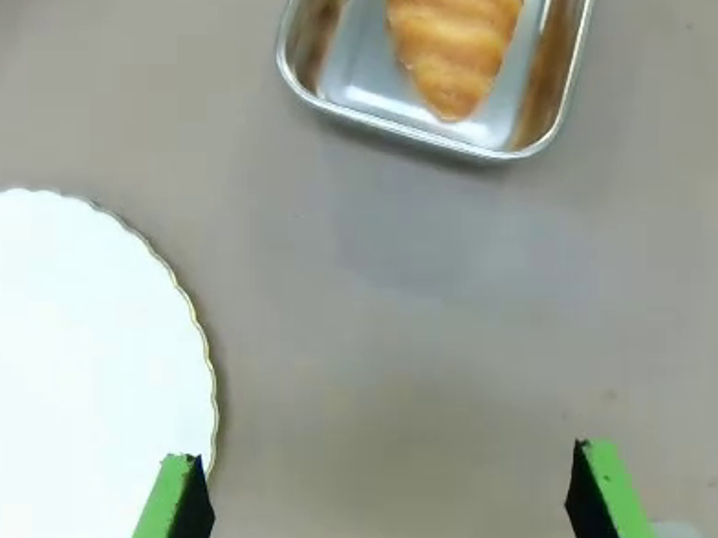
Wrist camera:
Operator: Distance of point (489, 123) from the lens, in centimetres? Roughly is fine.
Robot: 32
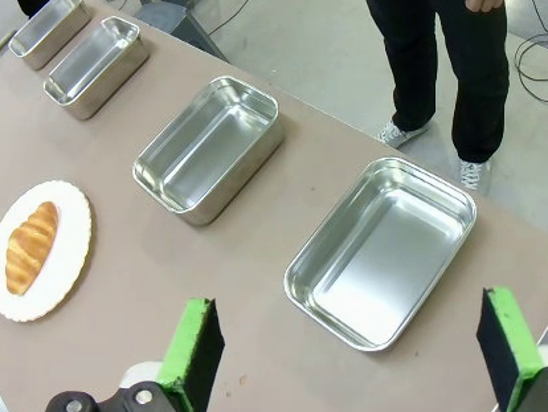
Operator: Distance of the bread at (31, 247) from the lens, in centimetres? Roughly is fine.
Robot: 63
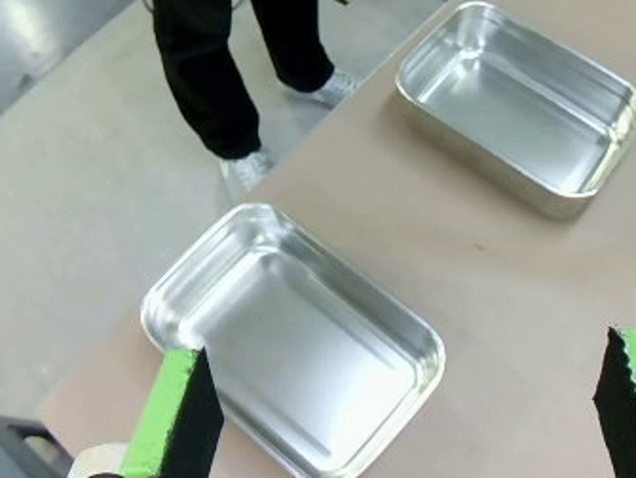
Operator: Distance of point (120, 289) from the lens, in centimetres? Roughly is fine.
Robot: 153
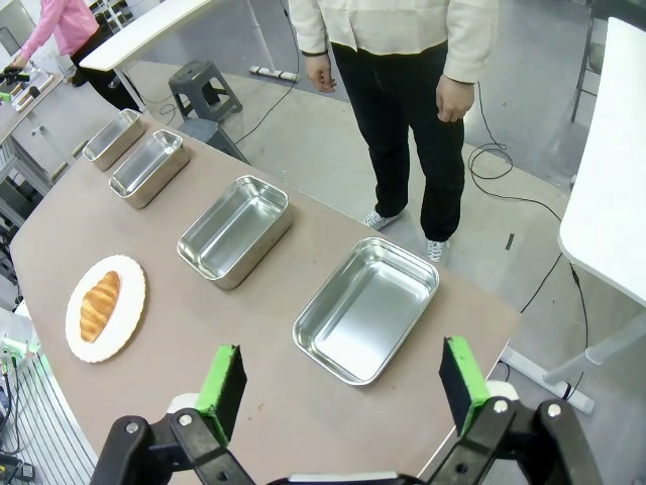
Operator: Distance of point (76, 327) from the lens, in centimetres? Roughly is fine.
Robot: 59
